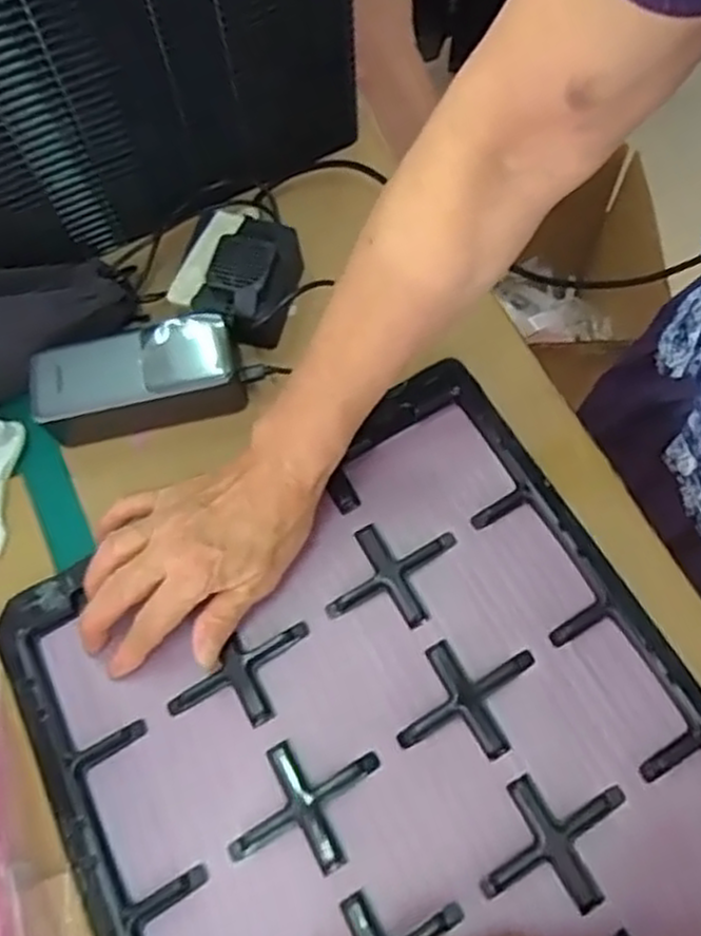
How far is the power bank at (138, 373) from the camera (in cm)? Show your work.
Endpoints: (29, 399), (238, 356)
Physical span ~ 14.3 cm
Span in pixels = sqrt((238 - 29)**2 + (399 - 356)**2) = 213 px
Focal length ~ 790 px
Depth = focal length * physical span / span in pixels = 790 * 14.3 / 213 = 53.0 cm
